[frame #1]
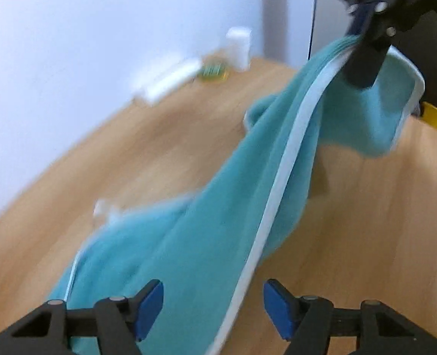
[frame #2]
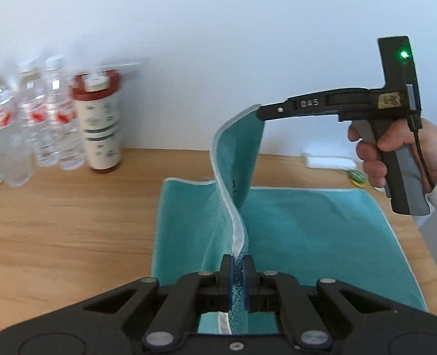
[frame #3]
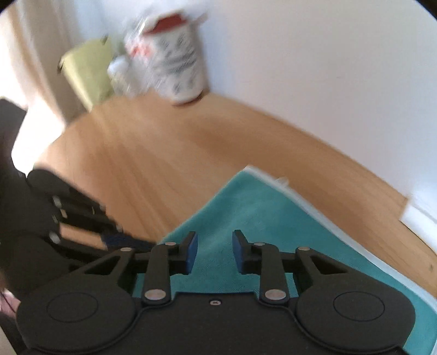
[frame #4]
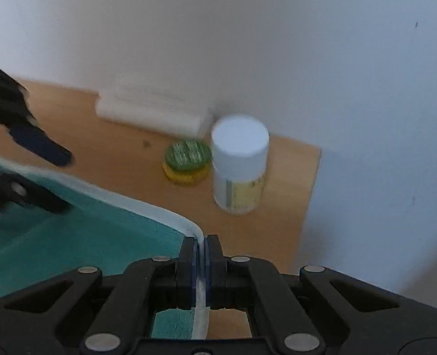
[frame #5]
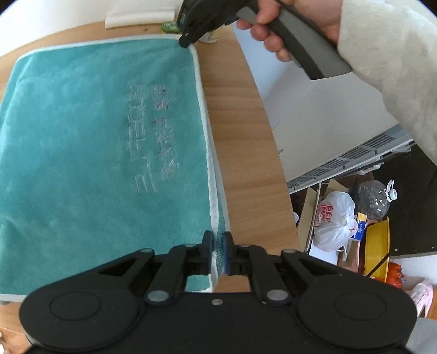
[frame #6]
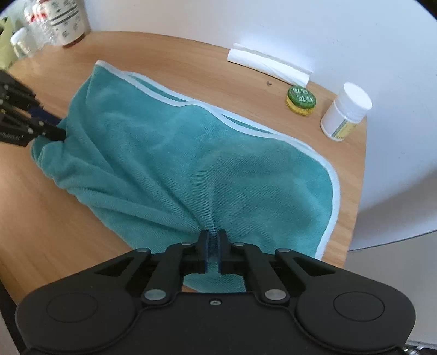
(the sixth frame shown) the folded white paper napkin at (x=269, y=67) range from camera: 24.4cm
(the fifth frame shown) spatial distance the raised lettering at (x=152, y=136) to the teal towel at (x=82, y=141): 8.4cm
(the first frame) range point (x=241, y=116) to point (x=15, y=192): 34.2cm
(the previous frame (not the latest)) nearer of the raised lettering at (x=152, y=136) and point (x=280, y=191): The raised lettering at (x=152, y=136)
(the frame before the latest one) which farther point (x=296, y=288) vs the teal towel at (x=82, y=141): The teal towel at (x=82, y=141)
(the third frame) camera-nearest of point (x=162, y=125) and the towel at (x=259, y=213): The towel at (x=259, y=213)
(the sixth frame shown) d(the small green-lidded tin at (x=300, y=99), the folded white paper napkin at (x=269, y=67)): 6.8cm
